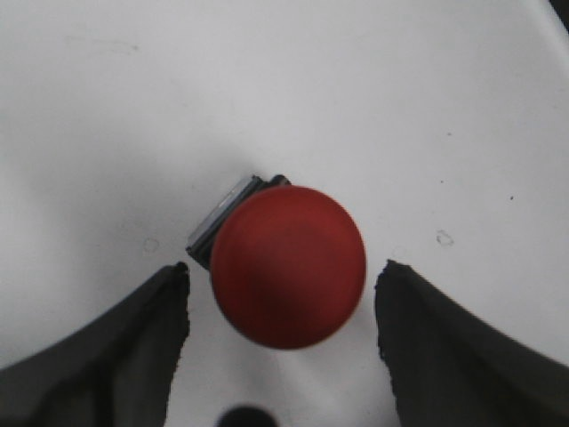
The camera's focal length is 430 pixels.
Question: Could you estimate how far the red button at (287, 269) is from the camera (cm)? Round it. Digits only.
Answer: 10

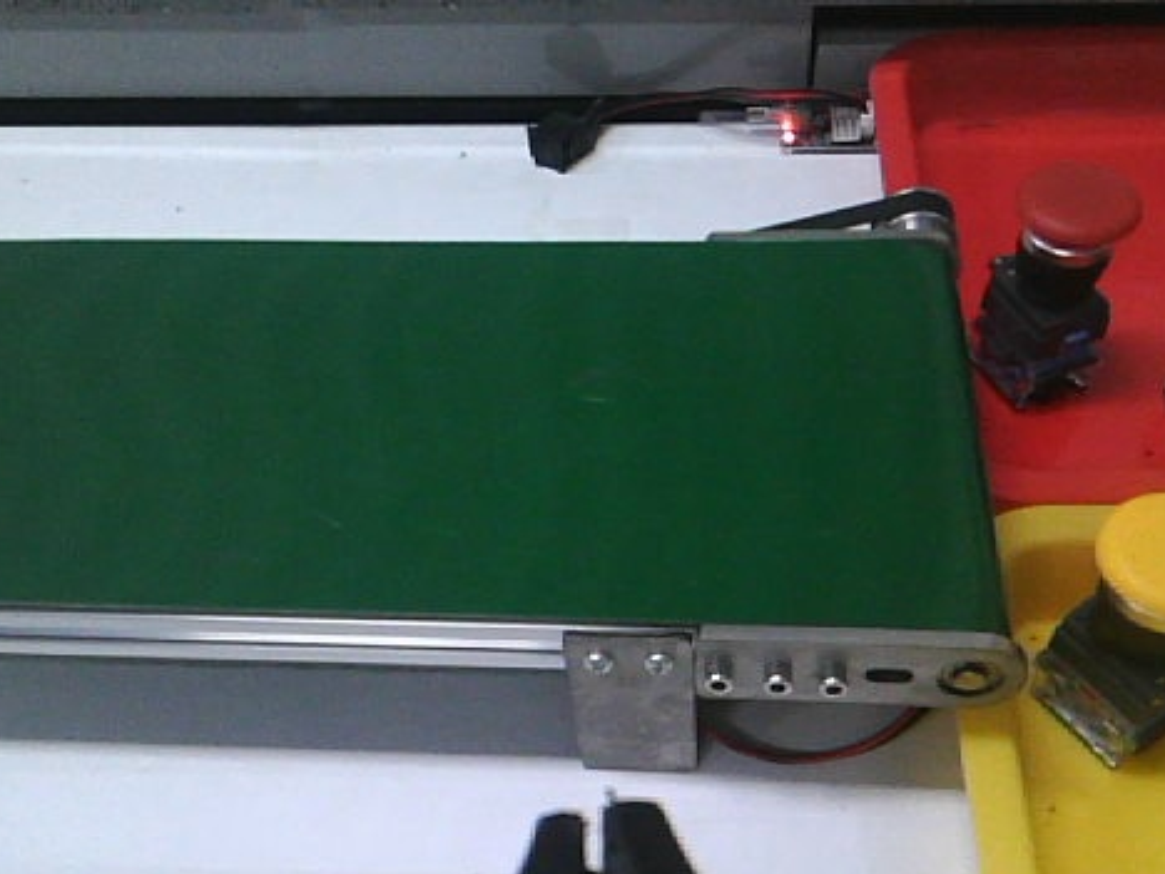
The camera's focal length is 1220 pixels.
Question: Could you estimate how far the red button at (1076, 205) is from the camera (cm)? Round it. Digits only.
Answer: 38

